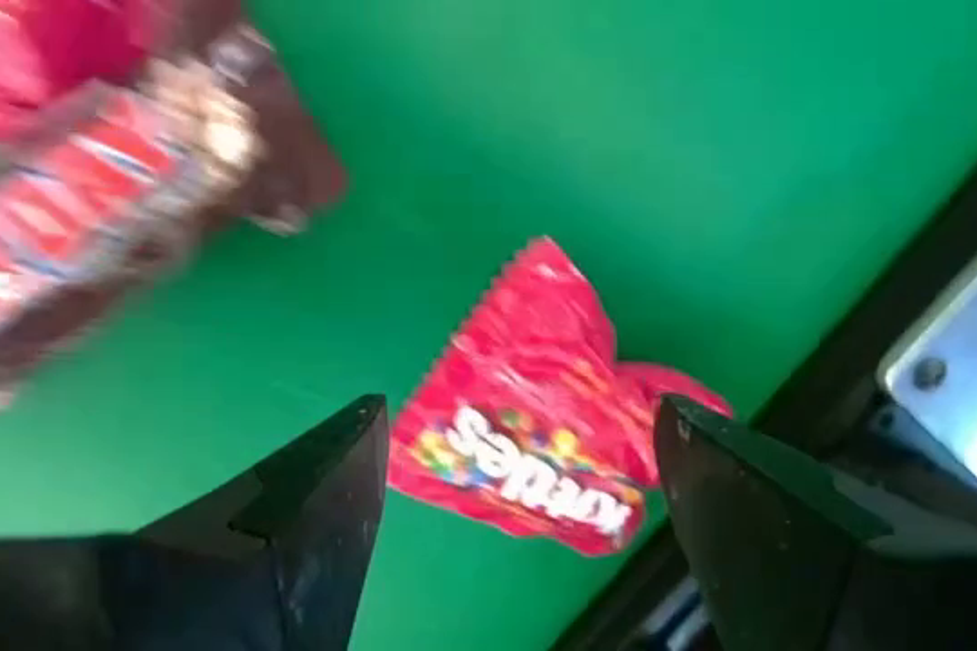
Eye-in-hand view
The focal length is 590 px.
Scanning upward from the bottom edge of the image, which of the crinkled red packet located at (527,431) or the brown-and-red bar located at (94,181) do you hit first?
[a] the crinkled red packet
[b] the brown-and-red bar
[a]
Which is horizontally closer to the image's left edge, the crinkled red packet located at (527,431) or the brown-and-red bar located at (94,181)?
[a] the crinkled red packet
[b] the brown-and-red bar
[b]
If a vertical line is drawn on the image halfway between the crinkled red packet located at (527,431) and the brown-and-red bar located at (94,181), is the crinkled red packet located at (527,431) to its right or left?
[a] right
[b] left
[a]
